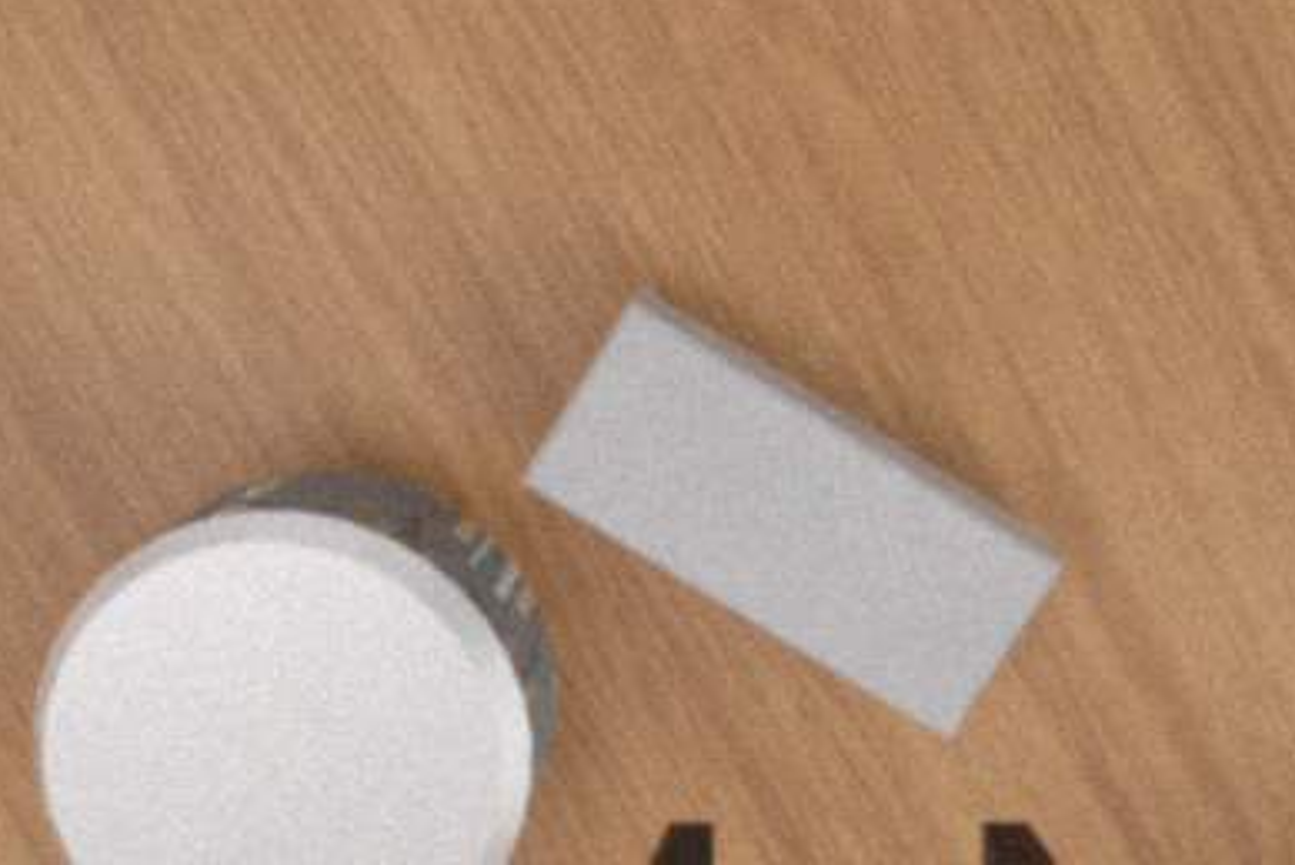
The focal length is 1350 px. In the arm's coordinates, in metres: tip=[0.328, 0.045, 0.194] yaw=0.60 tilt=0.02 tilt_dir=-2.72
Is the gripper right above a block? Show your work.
Block: at (792, 512)
Where the gripper would land: (821, 526)
Offset right in the image ≈ -0.006 m
Offset up in the image ≈ 0.003 m
Image right, in the arm's axes = (cos(yaw), sin(yaw)) = (cos(0.60), sin(0.60)) = (0.825, 0.565)
Image up, in the arm's axes = (-sin(yaw), cos(yaw)) = (-0.565, 0.825)
Move = offset right × image right + offset up × image up = -0.006 × (0.825, 0.565) + 0.003 × (-0.565, 0.825) = (-0.007, -0.001) m
Target = tip + move = (0.328, 0.045) + (-0.007, -0.001) = (0.321, 0.044) m
Length of the move = √((-0.007)² + (-0.001)²) = 0.007 m
Lined up (within 0.02 m)? 0.007 < 0.02, so yes
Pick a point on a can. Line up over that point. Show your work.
Can: at (298, 686)
Where the gripper would land: (821, 526)
Offset right in the image ≈ -0.088 m
Offset up in the image ≈ -0.024 m
Image right, in the arm's axes = (cos(yaw), sin(yaw)) = (cos(0.60), sin(0.60)) = (0.825, 0.565)
Image up, in the arm's axes = (-sin(yaw), cos(yaw)) = (-0.565, 0.825)
Move = offset right × image right + offset up × image up = -0.088 × (0.825, 0.565) + (-0.024) × (-0.565, 0.825) = (-0.059, -0.070) m
Target = tip + move = (0.328, 0.045) + (-0.059, -0.070) = (0.269, -0.025) m
Length of the move = √((-0.059)² + (-0.070)²) = 0.092 m
Lined up before the move (within 0.02 m)? 0.092 ≥ 0.02, so no
